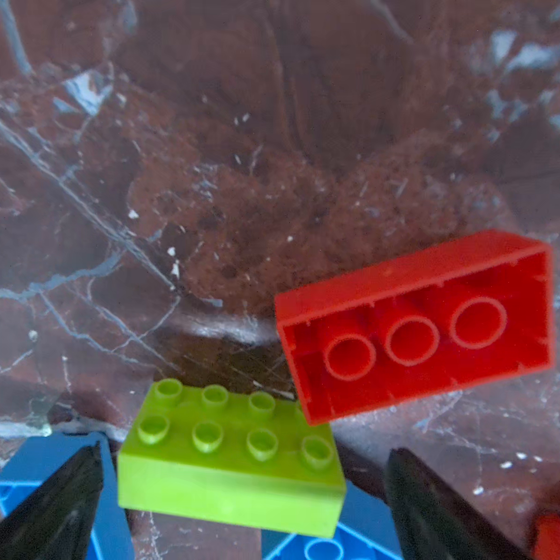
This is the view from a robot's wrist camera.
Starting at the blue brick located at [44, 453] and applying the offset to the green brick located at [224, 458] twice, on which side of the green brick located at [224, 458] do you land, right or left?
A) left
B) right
B) right
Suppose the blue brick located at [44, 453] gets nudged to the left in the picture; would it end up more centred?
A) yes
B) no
B) no
